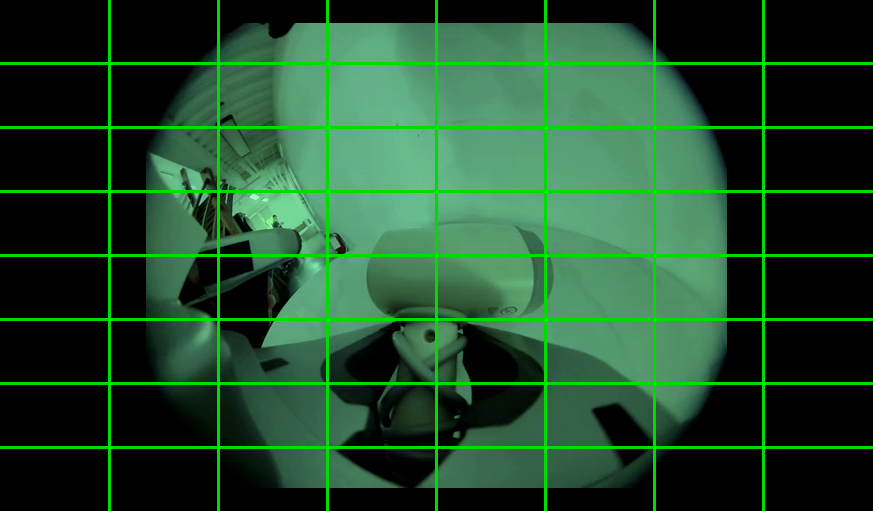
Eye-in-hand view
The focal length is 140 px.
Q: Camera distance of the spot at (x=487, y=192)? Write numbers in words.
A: Two hundred twenty-eight millimetres.
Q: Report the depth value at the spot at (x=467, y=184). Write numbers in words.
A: Two hundred forty-one millimetres.
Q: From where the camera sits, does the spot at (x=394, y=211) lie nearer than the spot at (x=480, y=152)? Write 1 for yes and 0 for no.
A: 0
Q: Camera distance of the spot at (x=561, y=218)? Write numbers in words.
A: One hundred seventy-two millimetres.
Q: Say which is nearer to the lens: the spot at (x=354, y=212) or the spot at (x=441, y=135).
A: The spot at (x=441, y=135).
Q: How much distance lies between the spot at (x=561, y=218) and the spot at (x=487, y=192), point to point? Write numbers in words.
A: One hundred thirty-three millimetres.
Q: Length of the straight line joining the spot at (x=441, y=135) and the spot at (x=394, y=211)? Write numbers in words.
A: Three hundred one millimetres.
